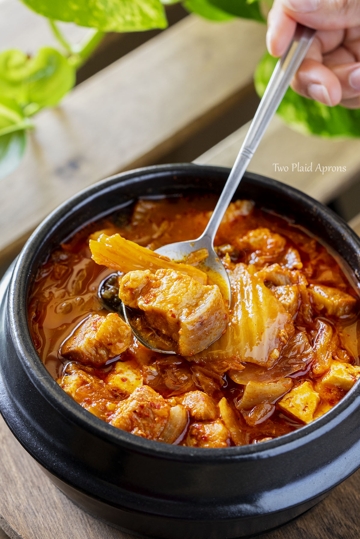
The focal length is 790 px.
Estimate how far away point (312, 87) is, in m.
0.389
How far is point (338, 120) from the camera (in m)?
0.436
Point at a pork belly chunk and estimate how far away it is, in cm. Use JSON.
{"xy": [177, 307], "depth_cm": 30.7}
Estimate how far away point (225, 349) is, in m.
0.315
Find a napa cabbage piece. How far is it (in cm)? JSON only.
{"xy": [136, 257], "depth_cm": 32.7}
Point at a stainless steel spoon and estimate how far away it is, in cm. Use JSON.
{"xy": [233, 180], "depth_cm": 34.9}
